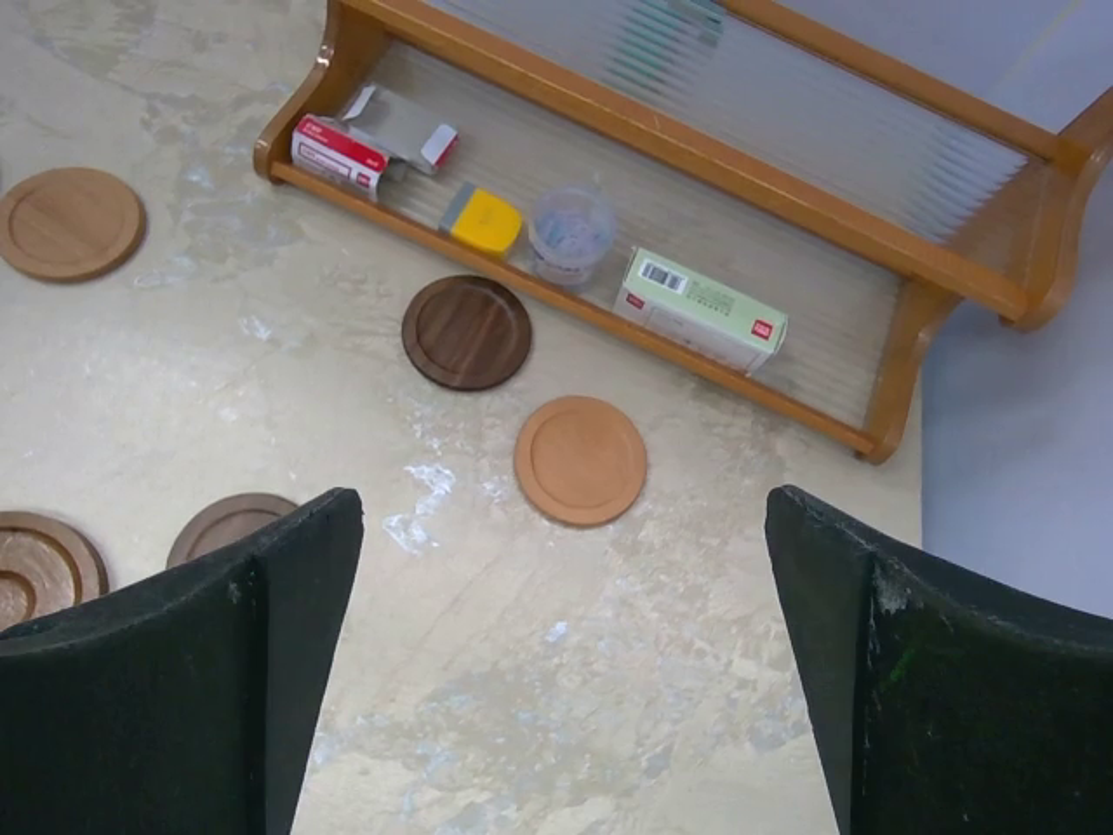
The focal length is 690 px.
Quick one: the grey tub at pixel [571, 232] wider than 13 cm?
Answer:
no
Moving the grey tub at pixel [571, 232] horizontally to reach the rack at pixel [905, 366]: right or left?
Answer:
right
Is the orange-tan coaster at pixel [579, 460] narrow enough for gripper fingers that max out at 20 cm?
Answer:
yes
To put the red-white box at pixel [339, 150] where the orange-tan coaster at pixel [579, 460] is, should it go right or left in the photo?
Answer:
right
